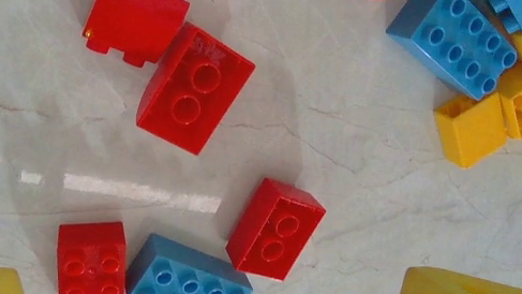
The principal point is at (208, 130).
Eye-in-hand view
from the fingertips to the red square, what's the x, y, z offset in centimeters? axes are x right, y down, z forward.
(-5.6, 2.8, 10.6)
